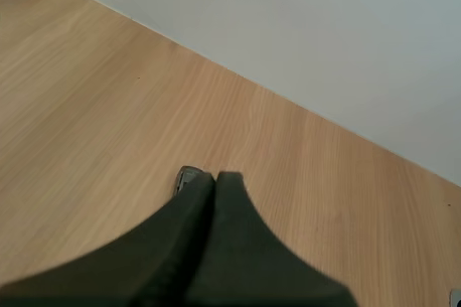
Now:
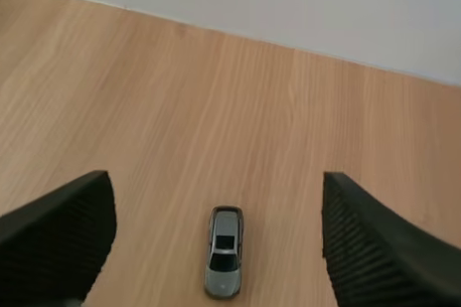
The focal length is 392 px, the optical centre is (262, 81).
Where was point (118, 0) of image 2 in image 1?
[128, 11]
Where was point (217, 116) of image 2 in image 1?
[192, 111]
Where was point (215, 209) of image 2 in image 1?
[184, 167]
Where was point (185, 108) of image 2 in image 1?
[168, 98]
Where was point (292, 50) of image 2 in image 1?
[255, 85]
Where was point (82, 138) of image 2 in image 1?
[81, 94]
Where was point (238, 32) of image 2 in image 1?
[217, 60]
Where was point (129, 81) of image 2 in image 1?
[126, 67]
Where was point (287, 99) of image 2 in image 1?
[247, 115]
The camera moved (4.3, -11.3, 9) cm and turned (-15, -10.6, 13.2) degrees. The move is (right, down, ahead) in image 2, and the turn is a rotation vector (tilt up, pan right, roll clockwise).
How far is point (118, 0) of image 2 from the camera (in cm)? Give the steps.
Match in image 1: (128, 11)
Lens distortion: small
With the camera's turn undone = (128, 11) rotated by (15, 10.6, -13.2) degrees = (174, -69)
Parallax in y = -69 − 0 = -69 px
Pixels from centre = -69 − 81 = -150 px
Depth = (focal length × move down − pixels from centre × move ahead) ÷ parallax = (392 × (-11.3) − (-150) × 9) ÷ (-69) = (-4429.6 − (-1350)) ÷ (-69) = -3079.6 ÷ (-69) = 44.6 cm
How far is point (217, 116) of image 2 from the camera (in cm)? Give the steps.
Match in image 1: (192, 111)
Lens distortion: small
With the camera's turn undone = (192, 111) rotated by (15, 10.6, -13.2) degrees = (261, 15)
Parallax in y = 15 − 116 = -101 px
Pixels from centre = 15 − 81 = -66 px
Depth = (focal length × move down − pixels from centre × move ahead) ÷ parallax = (392 × (-11.3) − (-66) × 9) ÷ (-101) = (-4429.6 − (-594)) ÷ (-101) = -3835.6 ÷ (-101) = 38.0 cm
